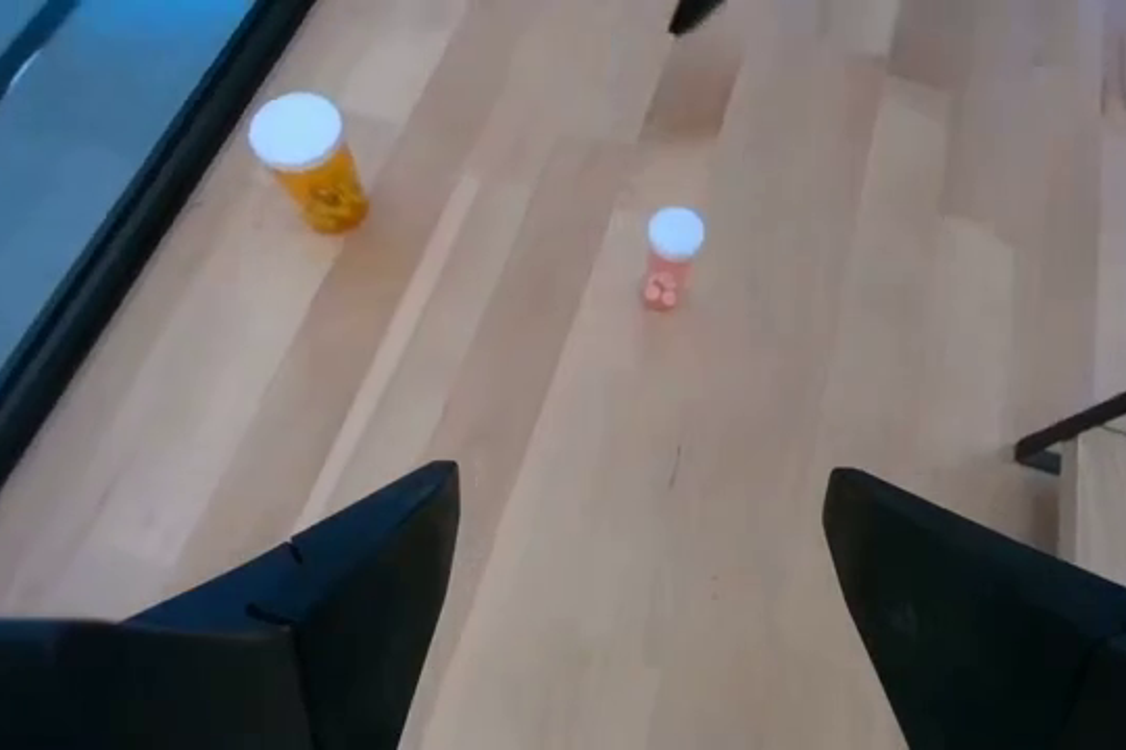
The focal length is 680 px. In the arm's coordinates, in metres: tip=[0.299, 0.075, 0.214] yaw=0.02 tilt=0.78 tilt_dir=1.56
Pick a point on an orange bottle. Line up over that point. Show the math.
Orange bottle: at (297, 138)
Going straight down, the gripper lands at: (591, 626)
Error right in the image ≈ -0.150 m
Error up in the image ≈ 0.222 m
Image right, in the arm's axes = (cos(yaw), sin(yaw)) = (cos(0.02), sin(0.02)) = (1.000, 0.020)
Image up, in the arm's axes = (-sin(yaw), cos(yaw)) = (-0.020, 1.000)
Move = error right · image right + error up · image up = -0.150 · (1.000, 0.020) + 0.222 · (-0.020, 1.000) = (-0.154, 0.219) m
Goal = tip + move = (0.299, 0.075) + (-0.154, 0.219) = (0.145, 0.294) m
Distance to move = √((-0.154)² + 0.219²) = 0.268 m
Lined up already (within 0.02 m)? 0.268 ≥ 0.02, so no
